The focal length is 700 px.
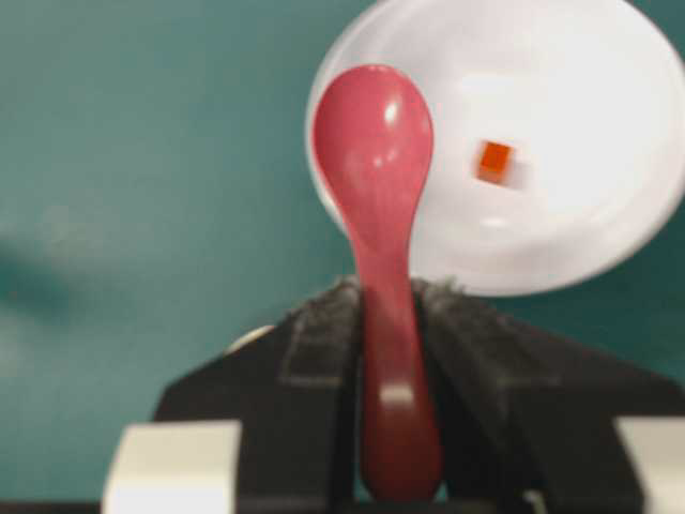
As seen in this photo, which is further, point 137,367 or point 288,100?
point 288,100

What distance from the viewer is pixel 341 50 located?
0.32 meters

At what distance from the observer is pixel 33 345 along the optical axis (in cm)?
35.0

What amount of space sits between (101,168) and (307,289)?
0.14 metres

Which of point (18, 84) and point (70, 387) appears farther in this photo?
point (18, 84)

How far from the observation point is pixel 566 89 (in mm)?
336

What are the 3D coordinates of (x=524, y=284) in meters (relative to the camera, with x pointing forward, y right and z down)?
(0.272, 0.073, 0.007)

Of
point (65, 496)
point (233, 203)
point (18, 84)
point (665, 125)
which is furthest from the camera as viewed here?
point (18, 84)

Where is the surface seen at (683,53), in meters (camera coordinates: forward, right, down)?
(0.362, 0.180, -0.112)

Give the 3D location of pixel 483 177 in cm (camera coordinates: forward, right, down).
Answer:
(33.5, 7.0, -4.3)

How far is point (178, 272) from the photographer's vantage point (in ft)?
1.16

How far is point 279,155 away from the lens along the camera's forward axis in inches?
14.55

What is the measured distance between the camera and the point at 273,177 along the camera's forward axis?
0.37 metres

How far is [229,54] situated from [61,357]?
7.48 inches

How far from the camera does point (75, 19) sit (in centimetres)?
42.0

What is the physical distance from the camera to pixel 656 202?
10.44 inches

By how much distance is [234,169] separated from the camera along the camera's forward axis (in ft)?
1.21

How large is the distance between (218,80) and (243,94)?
1.8 cm

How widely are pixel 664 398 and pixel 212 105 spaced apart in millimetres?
339

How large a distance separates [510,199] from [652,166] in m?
0.07

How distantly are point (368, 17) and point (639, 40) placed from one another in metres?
0.12

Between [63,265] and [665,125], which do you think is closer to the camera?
[665,125]

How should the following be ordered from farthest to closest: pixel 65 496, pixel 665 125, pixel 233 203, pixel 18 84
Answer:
pixel 18 84, pixel 233 203, pixel 65 496, pixel 665 125
